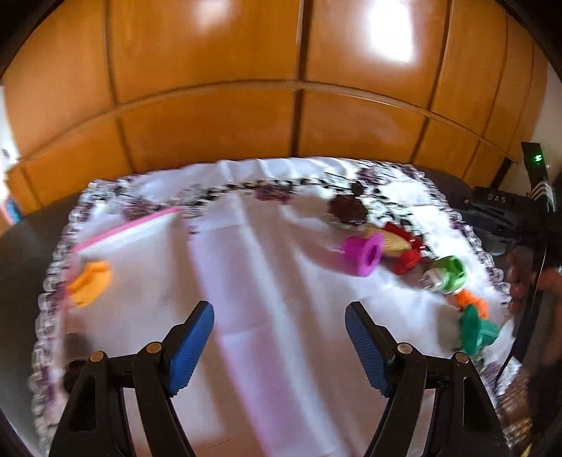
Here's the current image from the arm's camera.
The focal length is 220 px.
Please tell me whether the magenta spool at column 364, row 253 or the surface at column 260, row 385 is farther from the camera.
the magenta spool at column 364, row 253
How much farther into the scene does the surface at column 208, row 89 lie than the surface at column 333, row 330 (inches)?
4.4 inches
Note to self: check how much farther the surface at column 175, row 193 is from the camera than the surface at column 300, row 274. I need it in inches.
3.1 inches
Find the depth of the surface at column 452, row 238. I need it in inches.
12.5 inches
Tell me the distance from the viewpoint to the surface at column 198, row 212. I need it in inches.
11.7 inches
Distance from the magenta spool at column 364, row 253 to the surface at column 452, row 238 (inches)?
10.0 inches
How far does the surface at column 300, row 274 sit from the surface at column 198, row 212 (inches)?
6.7 inches
